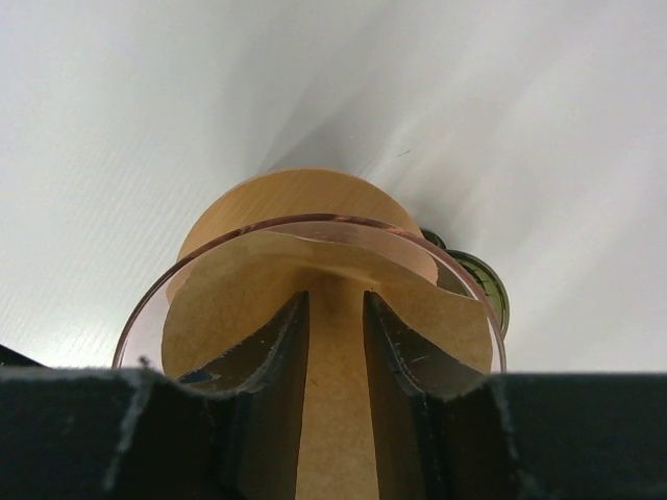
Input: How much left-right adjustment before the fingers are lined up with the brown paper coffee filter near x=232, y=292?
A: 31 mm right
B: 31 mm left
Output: B
